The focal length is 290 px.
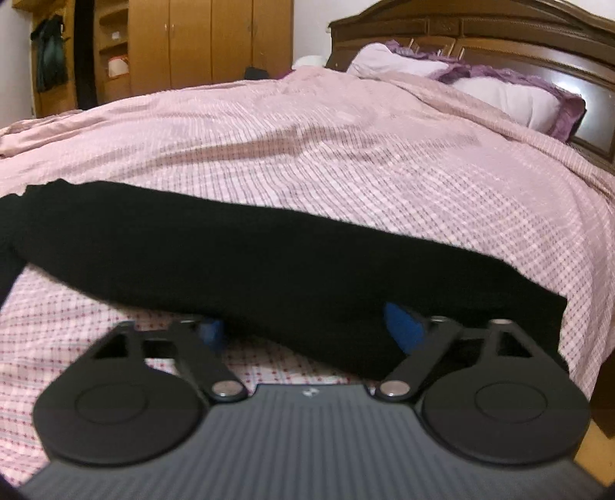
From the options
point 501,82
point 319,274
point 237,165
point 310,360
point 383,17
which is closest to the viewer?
point 310,360

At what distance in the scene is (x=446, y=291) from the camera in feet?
0.473

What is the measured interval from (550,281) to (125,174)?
44.0 centimetres

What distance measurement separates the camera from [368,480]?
3.3 centimetres

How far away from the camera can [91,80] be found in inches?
80.82

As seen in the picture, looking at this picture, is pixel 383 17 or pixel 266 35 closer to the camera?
pixel 383 17

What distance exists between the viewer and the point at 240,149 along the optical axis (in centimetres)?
33.0

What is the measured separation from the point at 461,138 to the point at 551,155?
0.650ft

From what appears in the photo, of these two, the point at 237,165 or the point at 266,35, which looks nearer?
the point at 237,165

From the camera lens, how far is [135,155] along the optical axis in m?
0.330

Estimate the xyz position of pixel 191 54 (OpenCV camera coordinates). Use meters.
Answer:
(-1.106, -1.705, 2.067)

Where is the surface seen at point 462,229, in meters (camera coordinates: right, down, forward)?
(0.116, -0.008, 0.198)

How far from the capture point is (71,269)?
142mm

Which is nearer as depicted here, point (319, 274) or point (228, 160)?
point (319, 274)

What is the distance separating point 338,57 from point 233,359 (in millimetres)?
1842

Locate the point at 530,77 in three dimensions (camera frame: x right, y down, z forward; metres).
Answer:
(0.632, -0.466, 0.541)

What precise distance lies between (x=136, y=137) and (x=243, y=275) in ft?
1.530

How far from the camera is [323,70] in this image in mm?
1143

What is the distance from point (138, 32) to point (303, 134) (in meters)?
2.703

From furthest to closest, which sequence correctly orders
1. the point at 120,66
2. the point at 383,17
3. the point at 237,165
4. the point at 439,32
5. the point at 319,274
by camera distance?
the point at 120,66 → the point at 383,17 → the point at 439,32 → the point at 237,165 → the point at 319,274

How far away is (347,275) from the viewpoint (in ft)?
0.508

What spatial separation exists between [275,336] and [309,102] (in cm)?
70.3

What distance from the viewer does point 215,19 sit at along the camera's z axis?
1.958m
